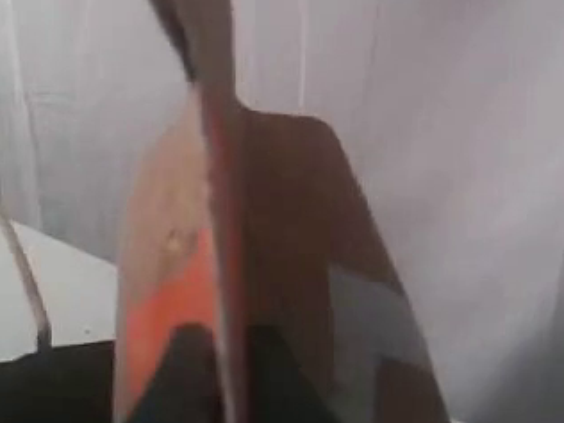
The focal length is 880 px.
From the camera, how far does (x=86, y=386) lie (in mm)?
276

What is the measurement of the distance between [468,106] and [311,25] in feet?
0.43

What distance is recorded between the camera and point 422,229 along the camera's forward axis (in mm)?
694

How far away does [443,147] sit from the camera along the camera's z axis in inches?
25.54

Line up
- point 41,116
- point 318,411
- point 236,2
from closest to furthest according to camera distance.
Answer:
point 318,411 → point 236,2 → point 41,116

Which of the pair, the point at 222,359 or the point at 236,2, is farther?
the point at 236,2

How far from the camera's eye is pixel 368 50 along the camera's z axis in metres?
0.64

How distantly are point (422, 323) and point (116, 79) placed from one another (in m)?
0.34

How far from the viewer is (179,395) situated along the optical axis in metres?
0.10

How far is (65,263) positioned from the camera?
758mm

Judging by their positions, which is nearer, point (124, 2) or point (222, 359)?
point (222, 359)

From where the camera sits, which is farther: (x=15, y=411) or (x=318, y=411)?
(x=15, y=411)

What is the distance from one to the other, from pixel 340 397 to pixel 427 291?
595 millimetres

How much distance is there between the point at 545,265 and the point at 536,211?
4.1 cm

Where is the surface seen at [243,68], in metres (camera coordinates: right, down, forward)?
(-0.031, -0.116, 0.710)

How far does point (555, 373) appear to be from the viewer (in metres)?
0.68

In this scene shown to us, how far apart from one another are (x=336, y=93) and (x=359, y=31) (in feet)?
0.18

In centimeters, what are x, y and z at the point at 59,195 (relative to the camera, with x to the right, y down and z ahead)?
(-23.7, -1.7, 92.3)

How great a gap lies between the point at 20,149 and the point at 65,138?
3.10 inches

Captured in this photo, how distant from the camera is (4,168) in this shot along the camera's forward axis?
953 millimetres

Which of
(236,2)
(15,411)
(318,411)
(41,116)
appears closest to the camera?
(318,411)

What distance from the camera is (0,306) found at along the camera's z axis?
706mm

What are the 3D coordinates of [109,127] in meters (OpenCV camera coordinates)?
(-0.165, -0.080, 0.830)
